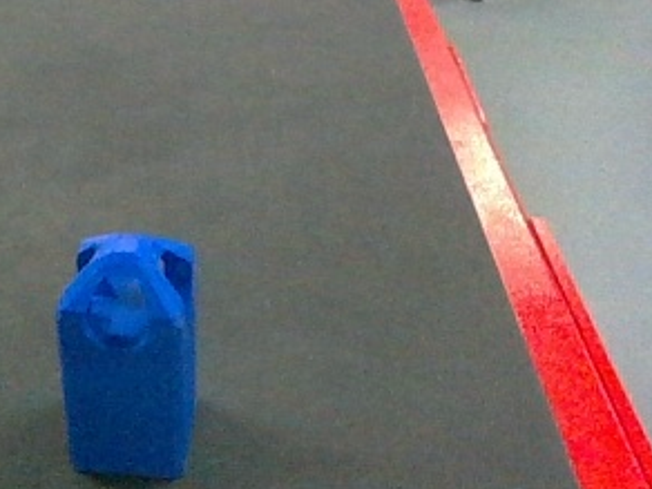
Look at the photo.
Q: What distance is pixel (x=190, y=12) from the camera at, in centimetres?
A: I'd estimate 81.2cm.
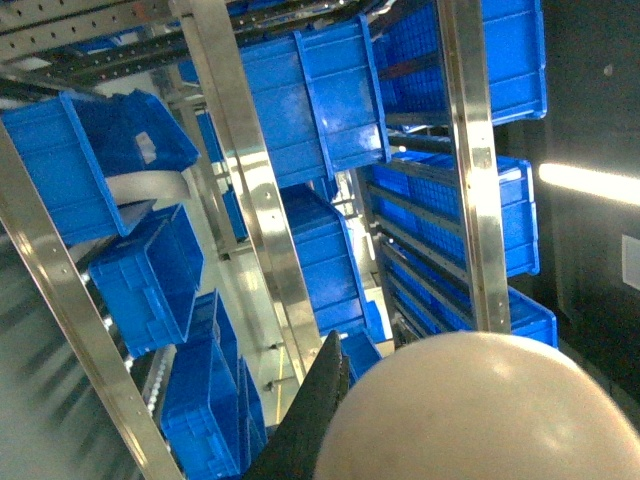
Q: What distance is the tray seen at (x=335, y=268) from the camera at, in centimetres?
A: I'd estimate 109.8cm.
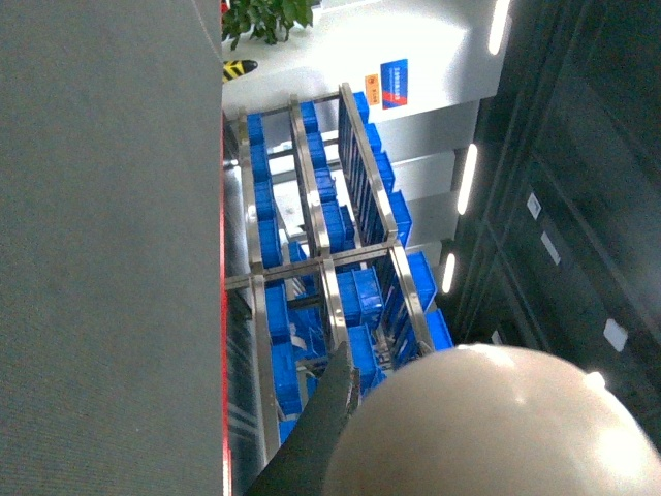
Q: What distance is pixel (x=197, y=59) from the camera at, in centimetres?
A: I'd estimate 89.8cm.
